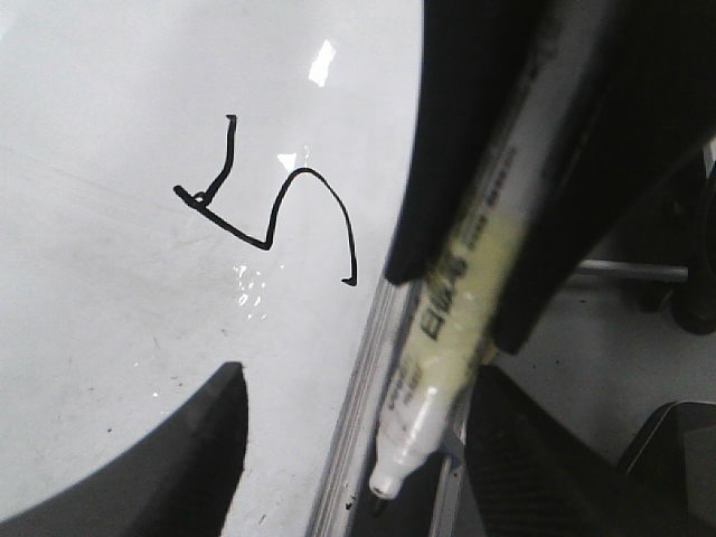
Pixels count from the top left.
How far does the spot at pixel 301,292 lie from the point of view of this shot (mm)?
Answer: 266 millimetres
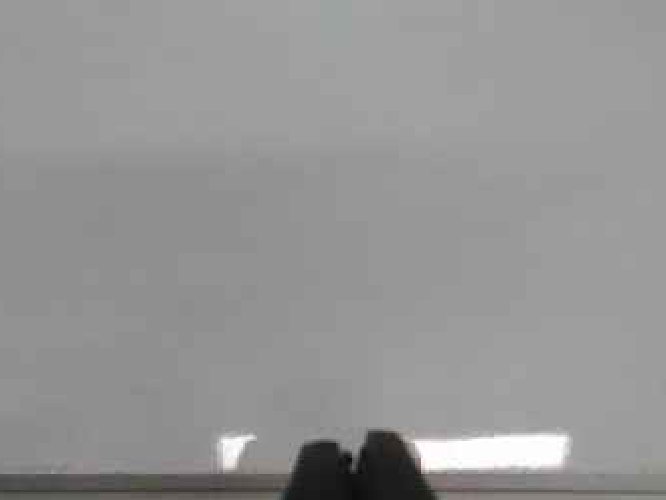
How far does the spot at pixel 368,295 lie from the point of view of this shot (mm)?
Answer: 200 millimetres
